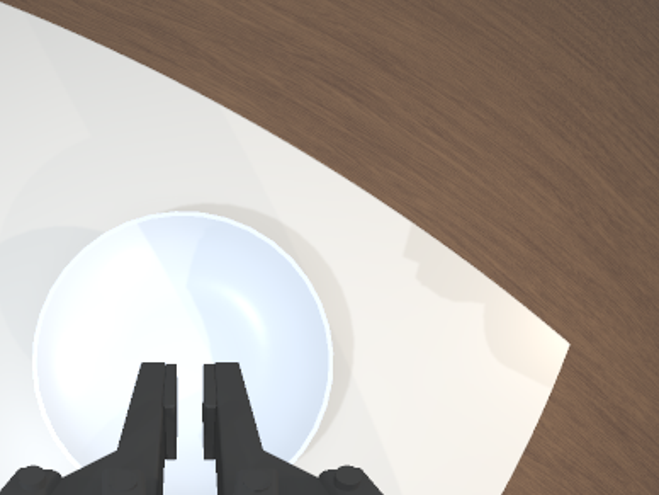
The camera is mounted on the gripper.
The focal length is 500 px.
| the bowl at (185, 320) depth estimate (mm) | 320 |
| depth to the surface at (569, 28) (mm) | 1491 |
| the surface at (182, 184) camera distance (mm) | 347 |
